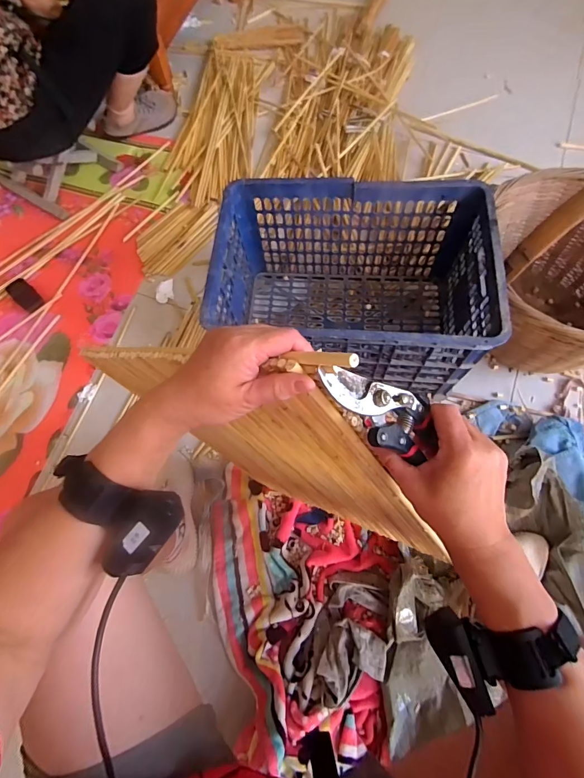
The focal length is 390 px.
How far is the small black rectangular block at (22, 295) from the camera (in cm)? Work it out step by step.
Edges: (12, 281), (37, 310)
True size ≈ 9.9 cm
Size in pixels = √((37 − 12)² + (310 − 281)²) = 38 px
Distance from the camera = focal length × true size ÷ size in pixels = 390 × 9.9 ÷ 38 = 101.6 cm
